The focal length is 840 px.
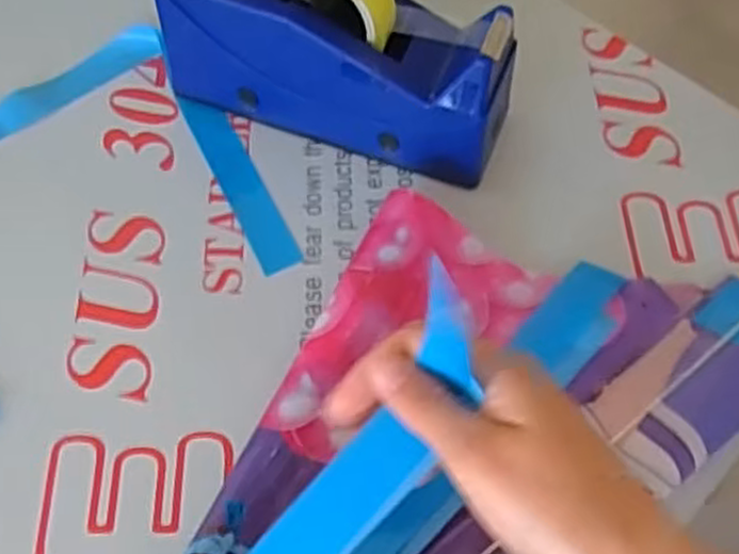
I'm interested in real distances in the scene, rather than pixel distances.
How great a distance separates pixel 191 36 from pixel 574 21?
0.856 feet

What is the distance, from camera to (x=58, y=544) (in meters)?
0.411

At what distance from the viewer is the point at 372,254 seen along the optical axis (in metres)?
0.457

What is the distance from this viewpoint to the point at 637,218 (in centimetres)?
49.9

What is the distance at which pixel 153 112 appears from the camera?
21.14 inches

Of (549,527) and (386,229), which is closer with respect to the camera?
(549,527)

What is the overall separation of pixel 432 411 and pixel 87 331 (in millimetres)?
243

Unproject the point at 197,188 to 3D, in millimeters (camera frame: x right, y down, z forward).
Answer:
(-104, -54, 509)

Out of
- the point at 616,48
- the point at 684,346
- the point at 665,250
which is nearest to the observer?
the point at 684,346

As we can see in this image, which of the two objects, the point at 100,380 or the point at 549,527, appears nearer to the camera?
the point at 549,527

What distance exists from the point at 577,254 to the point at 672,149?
0.319 feet

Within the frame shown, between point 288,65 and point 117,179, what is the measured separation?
0.131m

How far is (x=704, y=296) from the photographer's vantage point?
46.6cm

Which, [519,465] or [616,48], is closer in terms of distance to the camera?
[519,465]

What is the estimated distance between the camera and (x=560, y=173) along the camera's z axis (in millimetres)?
519

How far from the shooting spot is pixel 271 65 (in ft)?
1.569

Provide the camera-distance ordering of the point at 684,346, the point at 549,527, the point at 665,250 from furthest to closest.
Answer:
1. the point at 665,250
2. the point at 684,346
3. the point at 549,527

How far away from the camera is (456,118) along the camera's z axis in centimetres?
45.9

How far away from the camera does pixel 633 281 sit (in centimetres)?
46.6

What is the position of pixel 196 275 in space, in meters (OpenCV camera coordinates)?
(-0.099, -0.001, 0.481)

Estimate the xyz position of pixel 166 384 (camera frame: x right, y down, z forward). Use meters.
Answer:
(-0.108, 0.057, 0.450)

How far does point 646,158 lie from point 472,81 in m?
0.151

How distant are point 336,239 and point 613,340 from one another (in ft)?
0.541
